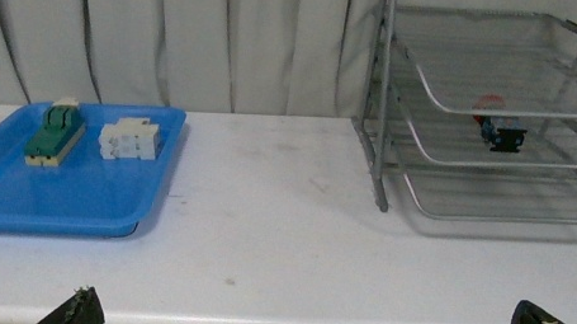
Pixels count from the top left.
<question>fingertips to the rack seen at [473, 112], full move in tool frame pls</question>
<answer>19.8 cm right, 10.4 cm down and 36.5 cm forward</answer>
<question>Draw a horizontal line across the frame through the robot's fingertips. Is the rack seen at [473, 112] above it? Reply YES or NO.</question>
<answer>YES</answer>
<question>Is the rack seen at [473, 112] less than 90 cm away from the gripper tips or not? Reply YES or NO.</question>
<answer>YES</answer>
